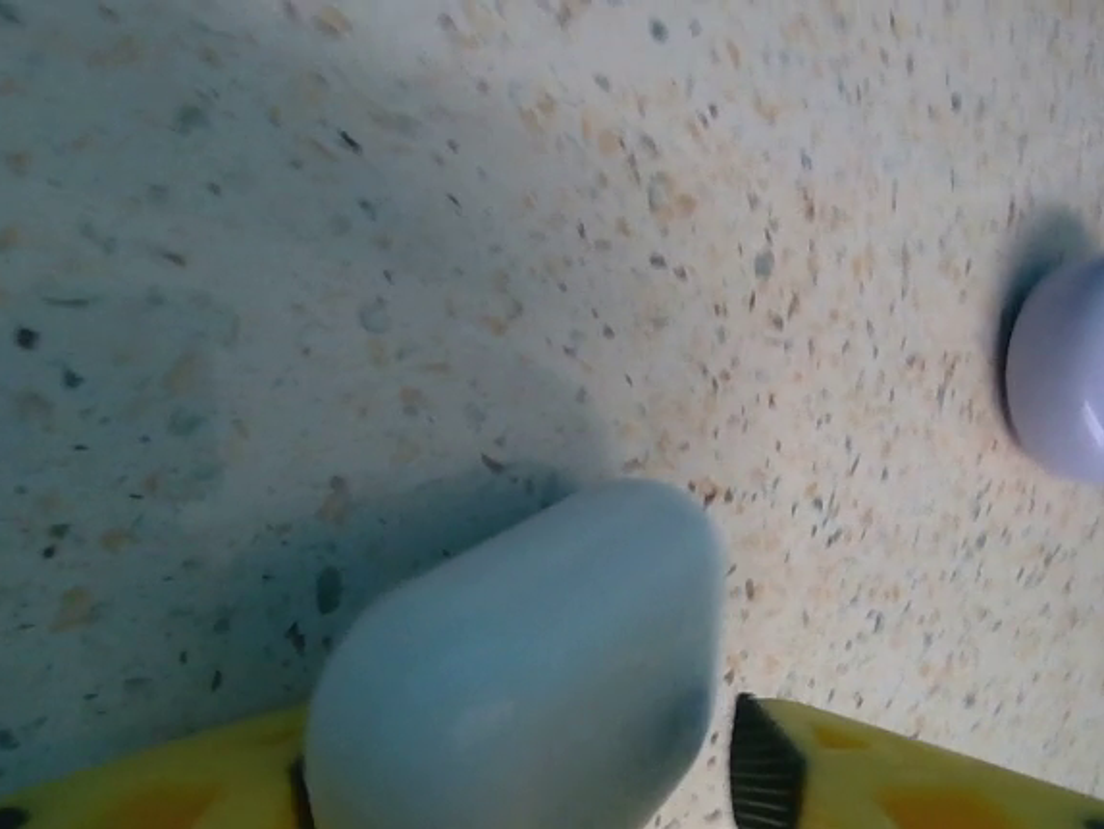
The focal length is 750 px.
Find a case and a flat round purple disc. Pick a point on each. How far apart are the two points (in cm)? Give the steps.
Case: pixel (517, 695), depth ≈ 6.4 cm
Flat round purple disc: pixel (1085, 365), depth ≈ 14.6 cm
Difference in the image plane ≈ 11.6 cm
Depth difference = 14.6 - 6.4 = 8.2 cm
Distance = √(difference in the image plane² + depth difference²) = √(11.6² + 8.2²) = 14.2 cm
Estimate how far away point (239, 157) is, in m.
0.083
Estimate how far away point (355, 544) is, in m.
0.093
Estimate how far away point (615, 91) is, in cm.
10.7
